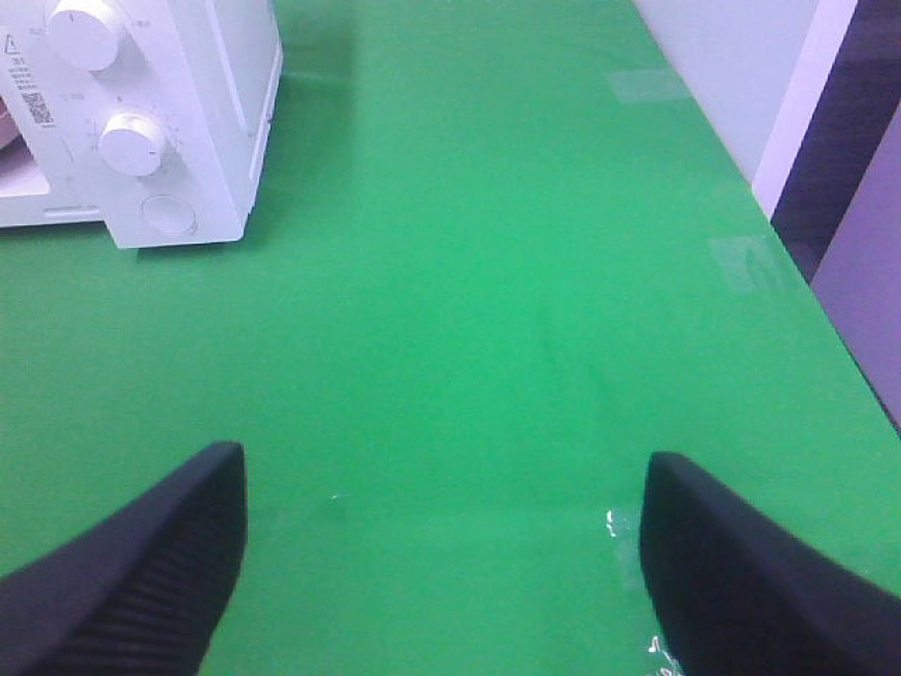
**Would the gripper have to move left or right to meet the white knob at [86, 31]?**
It's left for the white knob at [86, 31].

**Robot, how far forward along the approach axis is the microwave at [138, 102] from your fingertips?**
34.6 centimeters in the pointing direction.

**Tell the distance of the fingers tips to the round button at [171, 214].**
42.8 centimeters away.

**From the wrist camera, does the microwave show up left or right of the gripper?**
I'm going with left.

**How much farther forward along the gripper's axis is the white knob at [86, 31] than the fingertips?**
Roughly 31.2 centimeters.

